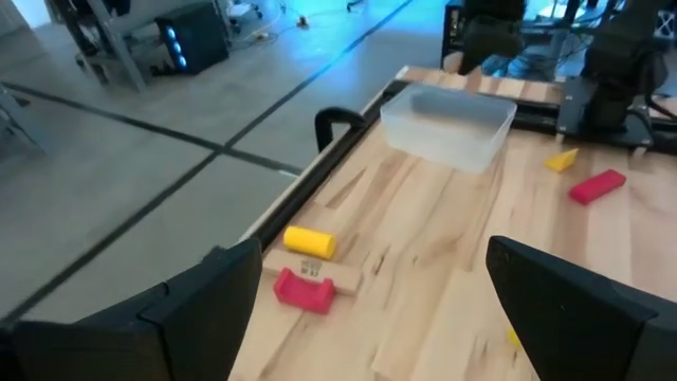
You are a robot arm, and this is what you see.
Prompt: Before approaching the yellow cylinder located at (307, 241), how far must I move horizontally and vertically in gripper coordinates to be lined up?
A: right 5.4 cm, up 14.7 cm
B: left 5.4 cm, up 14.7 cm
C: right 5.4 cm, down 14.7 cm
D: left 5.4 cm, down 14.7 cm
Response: D: left 5.4 cm, down 14.7 cm

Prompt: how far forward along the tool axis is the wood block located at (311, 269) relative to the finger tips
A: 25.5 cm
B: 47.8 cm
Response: A: 25.5 cm

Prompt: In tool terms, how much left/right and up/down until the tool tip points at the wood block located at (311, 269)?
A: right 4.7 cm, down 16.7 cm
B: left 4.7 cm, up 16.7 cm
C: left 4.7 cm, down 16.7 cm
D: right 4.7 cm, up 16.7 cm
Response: C: left 4.7 cm, down 16.7 cm

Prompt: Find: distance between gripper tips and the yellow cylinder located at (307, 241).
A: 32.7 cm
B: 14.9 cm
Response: A: 32.7 cm

